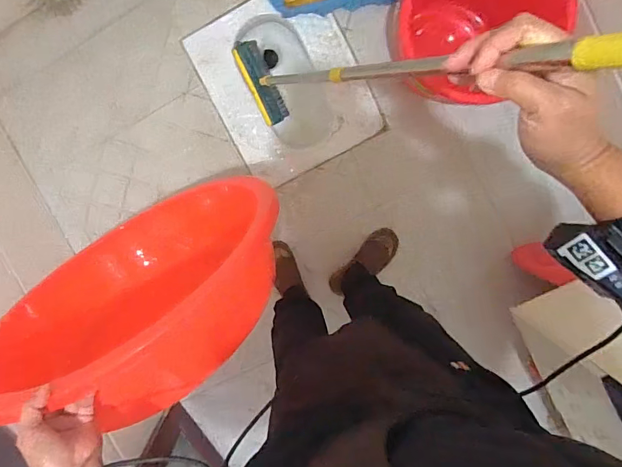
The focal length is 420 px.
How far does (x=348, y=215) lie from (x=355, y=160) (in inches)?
6.93

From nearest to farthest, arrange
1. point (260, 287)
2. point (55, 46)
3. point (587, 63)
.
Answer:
point (587, 63), point (260, 287), point (55, 46)

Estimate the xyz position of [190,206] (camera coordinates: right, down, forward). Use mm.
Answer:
(-270, -62, 901)

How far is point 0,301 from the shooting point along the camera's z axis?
1.002 m

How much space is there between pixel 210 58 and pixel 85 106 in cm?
44.1

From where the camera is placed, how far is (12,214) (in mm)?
1087

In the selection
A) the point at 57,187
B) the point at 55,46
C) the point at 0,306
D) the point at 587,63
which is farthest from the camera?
the point at 57,187

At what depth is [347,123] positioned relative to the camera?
1.274 metres

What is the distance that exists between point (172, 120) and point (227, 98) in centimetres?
19.5

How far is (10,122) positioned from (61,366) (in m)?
0.943

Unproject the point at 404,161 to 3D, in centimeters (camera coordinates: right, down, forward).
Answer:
(28.1, -22.7, 132.3)

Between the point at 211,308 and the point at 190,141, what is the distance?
0.845 meters

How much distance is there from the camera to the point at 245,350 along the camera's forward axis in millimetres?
1377

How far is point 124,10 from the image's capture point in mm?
1161

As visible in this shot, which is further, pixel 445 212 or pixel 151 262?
pixel 445 212

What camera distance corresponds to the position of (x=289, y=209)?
4.378 feet

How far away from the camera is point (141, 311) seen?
88.5 centimetres

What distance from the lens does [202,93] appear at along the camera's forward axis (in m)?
1.244

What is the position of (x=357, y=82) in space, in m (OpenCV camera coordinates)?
(0.133, -0.450, 1.238)

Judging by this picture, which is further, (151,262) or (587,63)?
(151,262)

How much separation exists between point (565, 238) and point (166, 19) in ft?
3.988

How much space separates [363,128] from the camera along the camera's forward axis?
50.30 inches

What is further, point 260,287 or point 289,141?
point 289,141
